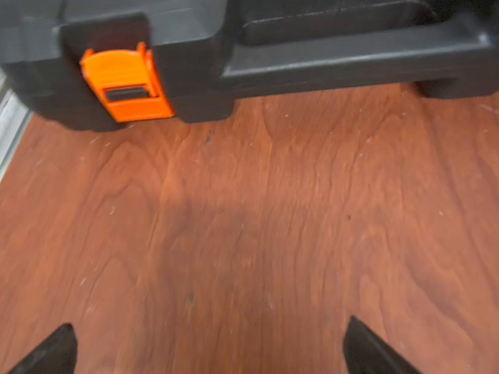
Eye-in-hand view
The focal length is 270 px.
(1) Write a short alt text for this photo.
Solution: A black plastic case with an orange latch rests on a reddish-brown wood-grain surface, with dark gripper tips at the bottom edge.
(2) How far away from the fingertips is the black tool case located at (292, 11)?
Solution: 16.9 centimeters
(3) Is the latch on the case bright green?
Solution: No, it's orange.
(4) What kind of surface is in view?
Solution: It is a reddish-brown surface with a wood grain pattern.
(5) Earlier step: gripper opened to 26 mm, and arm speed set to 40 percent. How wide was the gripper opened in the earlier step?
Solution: The gripper was opened to 26 mm.
